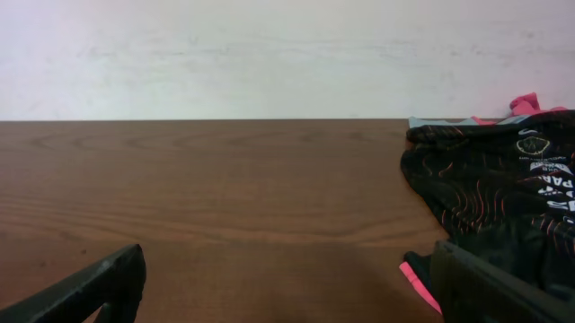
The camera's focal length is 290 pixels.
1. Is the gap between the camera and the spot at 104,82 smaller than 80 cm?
yes
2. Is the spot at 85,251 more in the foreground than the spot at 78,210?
yes
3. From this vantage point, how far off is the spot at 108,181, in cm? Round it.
43
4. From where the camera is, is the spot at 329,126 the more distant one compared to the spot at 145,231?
yes
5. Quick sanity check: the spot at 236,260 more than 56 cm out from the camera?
no
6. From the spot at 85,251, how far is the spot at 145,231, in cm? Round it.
6
